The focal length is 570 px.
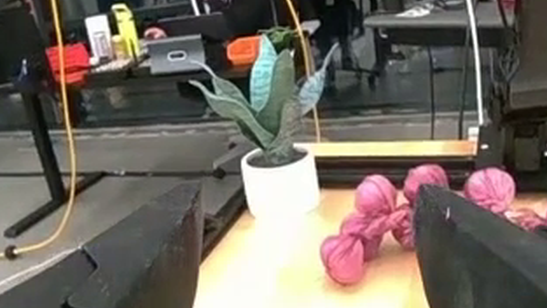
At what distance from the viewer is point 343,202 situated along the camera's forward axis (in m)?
0.860

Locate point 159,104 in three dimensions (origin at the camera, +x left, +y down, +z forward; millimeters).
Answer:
(888, -391, 4371)

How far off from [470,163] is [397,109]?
2.876 meters

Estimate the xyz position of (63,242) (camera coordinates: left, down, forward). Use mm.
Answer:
(1112, 464, 2995)

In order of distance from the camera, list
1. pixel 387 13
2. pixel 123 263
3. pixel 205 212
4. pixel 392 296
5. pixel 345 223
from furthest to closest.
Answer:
pixel 387 13, pixel 205 212, pixel 345 223, pixel 392 296, pixel 123 263

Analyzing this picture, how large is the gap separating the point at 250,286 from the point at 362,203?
0.164 m

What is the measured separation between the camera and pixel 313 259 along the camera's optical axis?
0.709m

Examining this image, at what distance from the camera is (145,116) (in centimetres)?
444.4

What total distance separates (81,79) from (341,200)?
227.0 cm

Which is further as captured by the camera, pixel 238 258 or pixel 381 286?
pixel 238 258

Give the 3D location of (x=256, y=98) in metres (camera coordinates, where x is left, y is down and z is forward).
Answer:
(0.025, -0.077, 0.779)

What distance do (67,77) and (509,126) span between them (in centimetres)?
257.1

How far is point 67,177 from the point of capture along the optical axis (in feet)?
12.418

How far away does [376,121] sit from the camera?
3613mm

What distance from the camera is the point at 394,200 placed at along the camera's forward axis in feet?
2.243

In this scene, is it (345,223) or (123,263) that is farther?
(345,223)

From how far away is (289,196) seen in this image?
2.701ft

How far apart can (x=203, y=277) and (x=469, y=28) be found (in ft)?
2.908

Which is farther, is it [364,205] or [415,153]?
[415,153]

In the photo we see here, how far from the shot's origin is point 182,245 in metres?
0.089

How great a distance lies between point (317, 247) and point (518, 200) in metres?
0.272

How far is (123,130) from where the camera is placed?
15.005 ft

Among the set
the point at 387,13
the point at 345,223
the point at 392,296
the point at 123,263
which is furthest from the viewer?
the point at 387,13
